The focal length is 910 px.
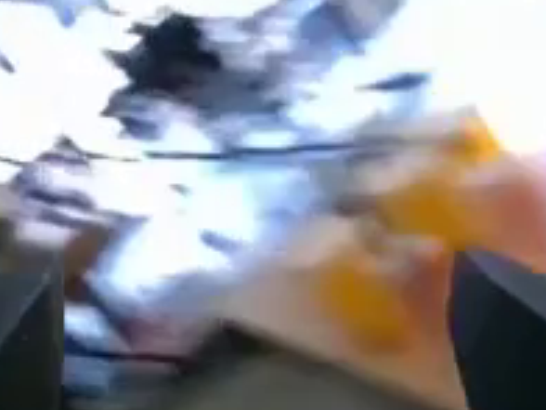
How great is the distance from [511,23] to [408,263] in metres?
3.745

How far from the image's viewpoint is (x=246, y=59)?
176.52 inches

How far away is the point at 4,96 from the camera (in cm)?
425.3

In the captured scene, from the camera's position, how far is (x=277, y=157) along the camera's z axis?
4.125 metres

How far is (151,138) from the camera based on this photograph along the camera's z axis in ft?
14.160

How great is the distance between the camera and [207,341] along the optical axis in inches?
30.19

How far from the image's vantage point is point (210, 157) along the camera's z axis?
409.6 centimetres

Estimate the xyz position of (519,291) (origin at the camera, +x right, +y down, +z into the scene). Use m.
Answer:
(0.025, 0.009, 0.096)

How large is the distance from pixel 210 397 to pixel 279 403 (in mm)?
101

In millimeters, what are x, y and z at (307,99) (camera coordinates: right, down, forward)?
(155, -509, 4378)

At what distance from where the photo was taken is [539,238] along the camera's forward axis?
0.488 meters

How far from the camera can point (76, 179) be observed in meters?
3.905

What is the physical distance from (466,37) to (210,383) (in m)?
3.804

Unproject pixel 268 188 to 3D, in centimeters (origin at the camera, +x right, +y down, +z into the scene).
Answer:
(-2.9, -7.9, 408.5)

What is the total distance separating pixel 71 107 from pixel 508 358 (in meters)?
4.348

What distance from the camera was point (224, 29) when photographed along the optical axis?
446.5cm
